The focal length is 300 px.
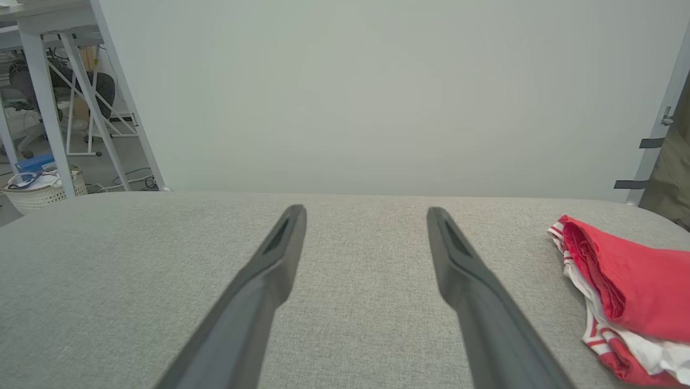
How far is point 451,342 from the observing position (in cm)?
24.0

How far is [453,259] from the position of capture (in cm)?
8.4

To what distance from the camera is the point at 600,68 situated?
525 millimetres

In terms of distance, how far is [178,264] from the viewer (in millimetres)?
353

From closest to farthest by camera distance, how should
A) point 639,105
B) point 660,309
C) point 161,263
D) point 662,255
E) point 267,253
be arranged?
point 267,253 → point 660,309 → point 662,255 → point 161,263 → point 639,105

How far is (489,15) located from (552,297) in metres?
0.50

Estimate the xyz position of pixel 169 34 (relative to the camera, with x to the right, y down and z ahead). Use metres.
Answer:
(-0.398, -0.361, 0.677)

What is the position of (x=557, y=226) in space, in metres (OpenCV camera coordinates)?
(0.255, 0.039, 0.352)

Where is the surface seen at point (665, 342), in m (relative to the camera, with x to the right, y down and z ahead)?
(0.234, 0.108, 0.204)

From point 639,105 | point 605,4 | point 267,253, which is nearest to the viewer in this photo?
point 267,253

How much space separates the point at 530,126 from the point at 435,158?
7.86 inches

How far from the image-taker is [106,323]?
0.29m

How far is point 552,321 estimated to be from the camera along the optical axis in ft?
0.82

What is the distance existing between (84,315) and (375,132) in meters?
0.56

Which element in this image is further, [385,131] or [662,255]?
[385,131]

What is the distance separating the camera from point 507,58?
0.55 metres

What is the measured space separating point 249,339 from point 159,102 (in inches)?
34.24

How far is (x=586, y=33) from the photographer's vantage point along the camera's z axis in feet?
1.65

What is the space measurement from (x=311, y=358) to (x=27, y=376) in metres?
0.24

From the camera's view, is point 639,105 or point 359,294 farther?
point 639,105

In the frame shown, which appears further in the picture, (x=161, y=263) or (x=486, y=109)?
(x=486, y=109)

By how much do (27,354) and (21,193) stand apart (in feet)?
5.06

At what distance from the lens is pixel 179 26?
2.173 ft
